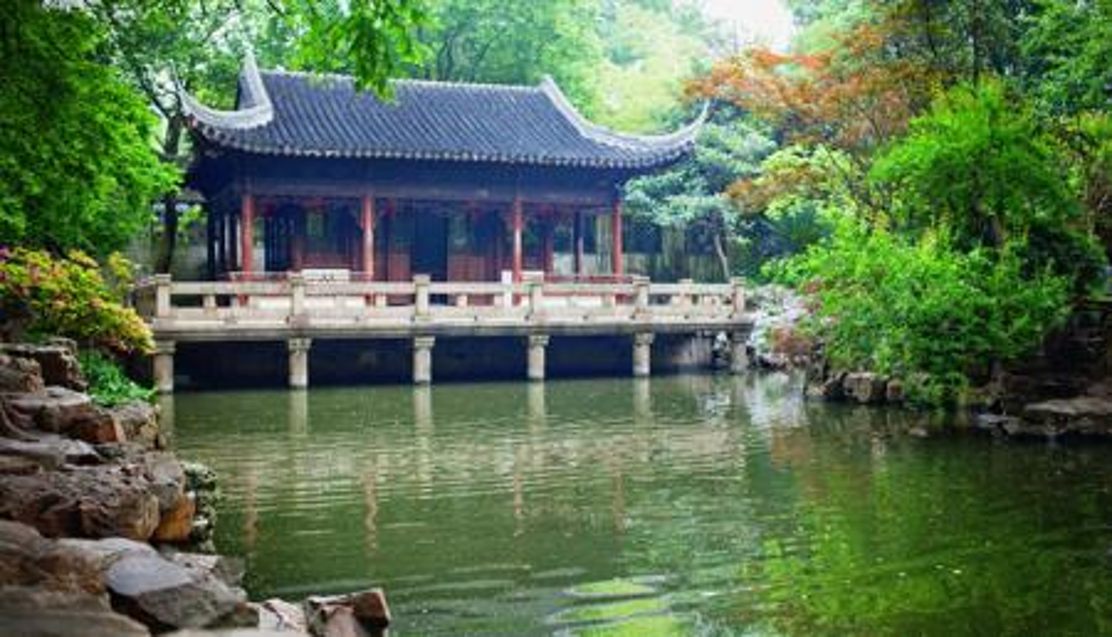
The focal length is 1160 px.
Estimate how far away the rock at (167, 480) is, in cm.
732.0
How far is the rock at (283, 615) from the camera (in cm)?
551.6
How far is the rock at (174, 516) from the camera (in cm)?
716.0
